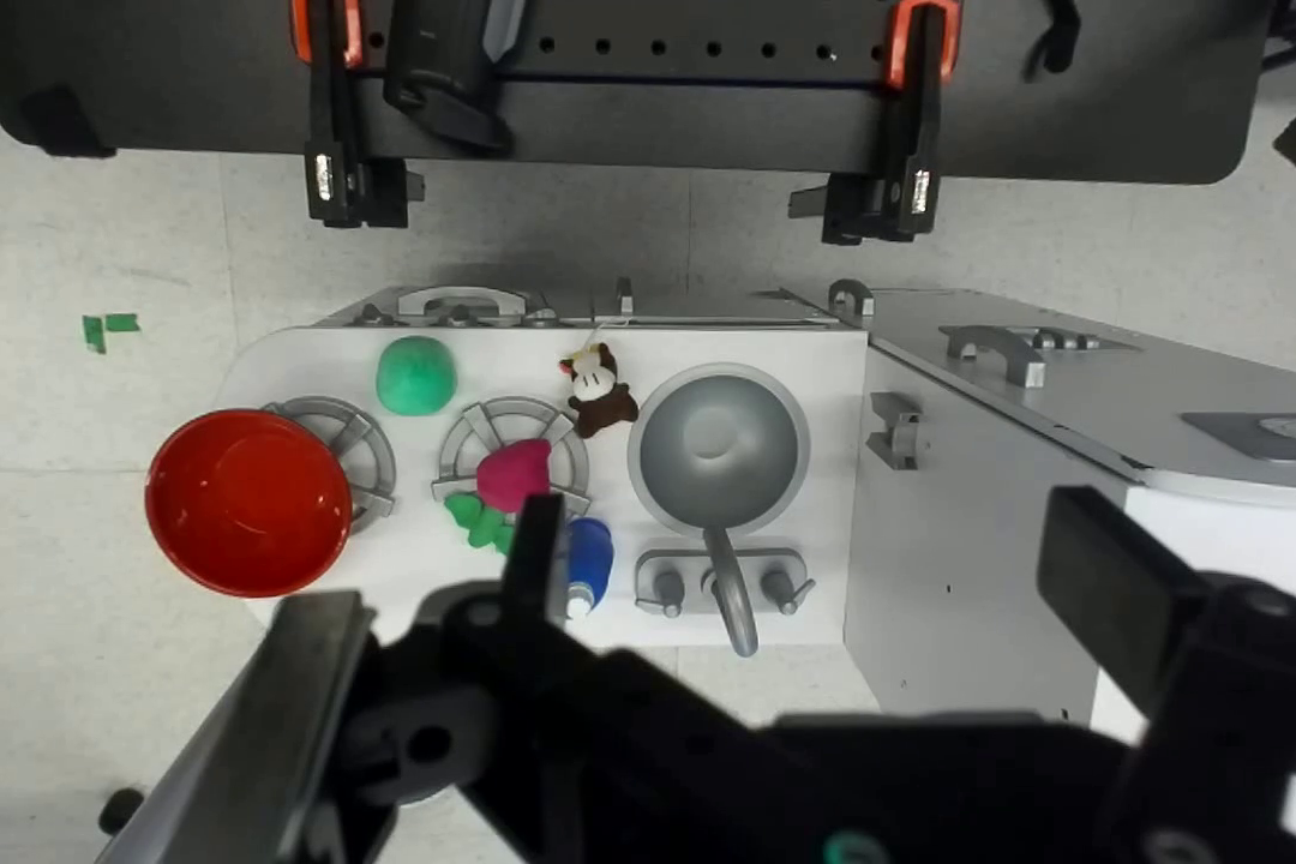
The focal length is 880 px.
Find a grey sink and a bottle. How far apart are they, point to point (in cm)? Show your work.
Grey sink: pixel (720, 451), depth ~ 81.4 cm
Bottle: pixel (591, 561), depth ~ 76.5 cm
Difference in the image plane ~ 15.0 cm
Depth difference = 81.4 - 76.5 = 4.9 cm
Distance = sqrt(difference in the image plane**2 + depth difference**2) = sqrt(15.0**2 + 4.9**2) = 15.8 cm
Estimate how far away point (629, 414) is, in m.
0.757
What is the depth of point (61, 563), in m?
1.227
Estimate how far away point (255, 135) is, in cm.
69.0
